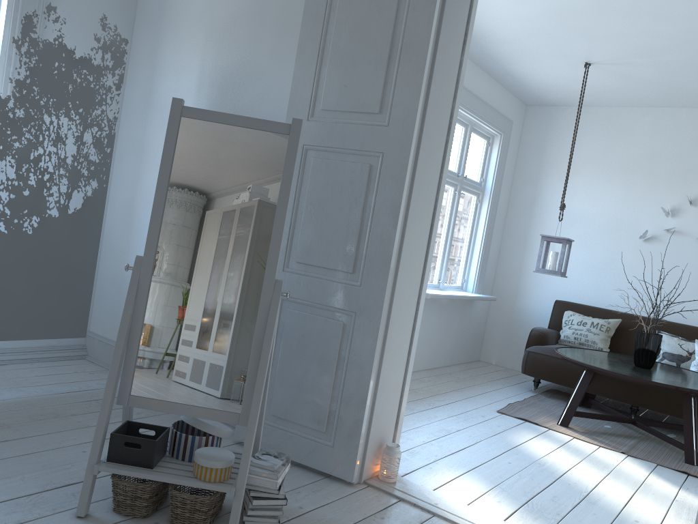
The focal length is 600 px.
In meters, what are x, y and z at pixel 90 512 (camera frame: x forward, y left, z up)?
(2.11, 0.90, -0.83)

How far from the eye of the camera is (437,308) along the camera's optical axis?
5622 millimetres

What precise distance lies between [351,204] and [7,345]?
7.88 ft

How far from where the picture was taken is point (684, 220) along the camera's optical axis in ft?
18.3

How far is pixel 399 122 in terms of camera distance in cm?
263

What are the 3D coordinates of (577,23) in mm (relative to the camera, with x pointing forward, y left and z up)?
(4177, -1576, 1723)

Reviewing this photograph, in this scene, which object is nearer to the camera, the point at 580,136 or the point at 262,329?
the point at 262,329

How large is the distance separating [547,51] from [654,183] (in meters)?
1.87

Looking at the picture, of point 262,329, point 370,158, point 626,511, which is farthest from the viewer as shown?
point 626,511

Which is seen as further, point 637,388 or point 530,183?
point 530,183

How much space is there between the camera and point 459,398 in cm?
472

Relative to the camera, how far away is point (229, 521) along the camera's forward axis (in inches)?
81.5

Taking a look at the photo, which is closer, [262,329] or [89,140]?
[262,329]

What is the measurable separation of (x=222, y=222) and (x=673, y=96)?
15.8ft

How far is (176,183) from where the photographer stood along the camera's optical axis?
2.23m

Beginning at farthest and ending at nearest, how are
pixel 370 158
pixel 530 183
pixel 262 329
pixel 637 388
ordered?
pixel 530 183, pixel 637 388, pixel 370 158, pixel 262 329

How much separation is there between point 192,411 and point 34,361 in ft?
6.88

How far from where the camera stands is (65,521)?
6.64ft

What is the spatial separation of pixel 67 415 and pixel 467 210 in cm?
415

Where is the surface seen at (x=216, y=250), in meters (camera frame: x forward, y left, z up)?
(2.22, 0.49, 0.08)

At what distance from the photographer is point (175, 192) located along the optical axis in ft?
7.30

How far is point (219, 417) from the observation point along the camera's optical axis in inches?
86.2

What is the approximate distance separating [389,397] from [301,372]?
0.43 metres
